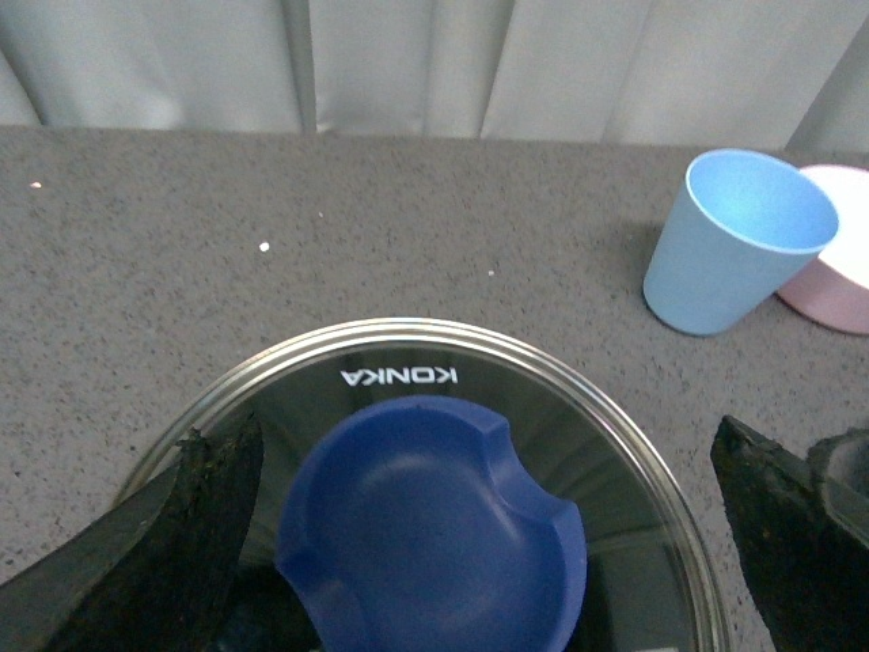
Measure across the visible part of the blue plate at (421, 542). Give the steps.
Physical size ≈ 5.7 cm
Opposite edges: (281, 523), (580, 523)
Size in the image = 580 − 281 = 299 px
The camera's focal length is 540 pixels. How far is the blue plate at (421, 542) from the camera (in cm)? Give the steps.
Depth = focal length × physical size / size in the image = 540 × 5.7 / 299 = 10.3 cm
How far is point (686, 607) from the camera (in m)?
0.142
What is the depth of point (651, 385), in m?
0.294
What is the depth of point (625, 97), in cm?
40.5
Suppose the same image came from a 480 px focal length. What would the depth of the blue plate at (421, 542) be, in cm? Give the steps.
Depth = focal length × physical size / size in the image = 480 × 5.7 / 299 = 9.2 cm
